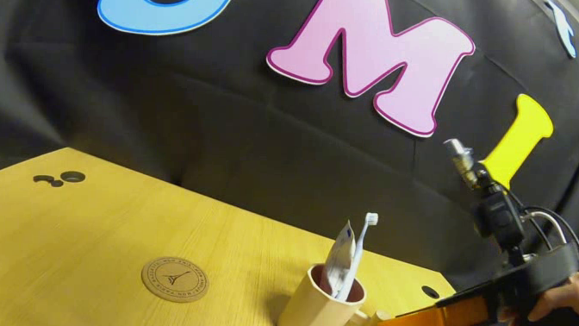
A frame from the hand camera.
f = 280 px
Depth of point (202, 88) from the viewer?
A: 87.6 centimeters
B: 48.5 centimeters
B

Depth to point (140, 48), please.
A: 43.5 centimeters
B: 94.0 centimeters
A

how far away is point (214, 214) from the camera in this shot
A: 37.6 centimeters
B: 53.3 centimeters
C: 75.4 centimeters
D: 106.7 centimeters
B

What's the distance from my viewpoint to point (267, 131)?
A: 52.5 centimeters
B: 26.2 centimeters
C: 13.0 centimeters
A

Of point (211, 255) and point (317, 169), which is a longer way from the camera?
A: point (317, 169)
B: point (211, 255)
A

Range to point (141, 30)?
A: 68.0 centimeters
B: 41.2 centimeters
B

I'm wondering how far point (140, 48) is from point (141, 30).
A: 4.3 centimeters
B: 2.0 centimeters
A

